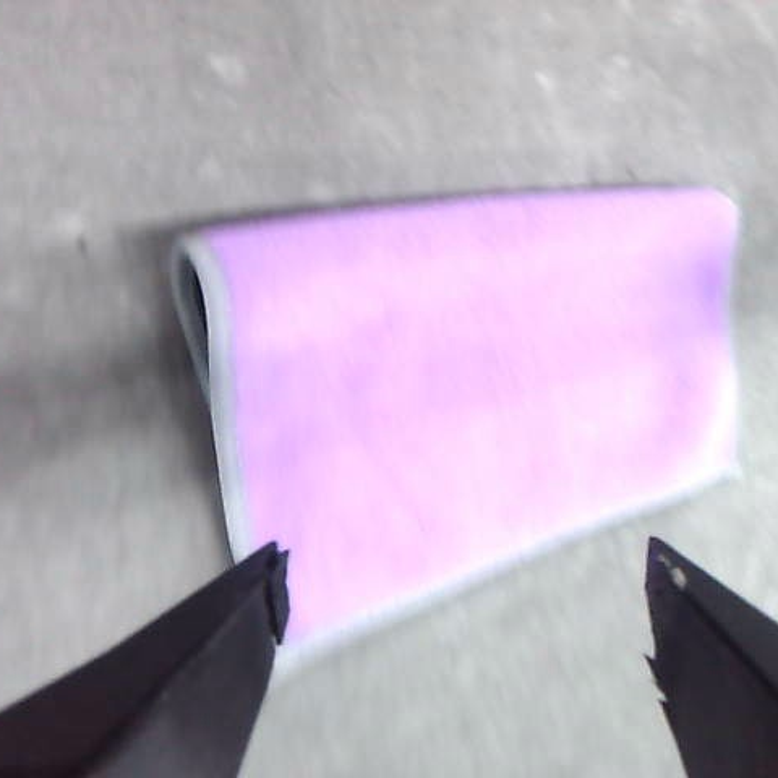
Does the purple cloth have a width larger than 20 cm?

no

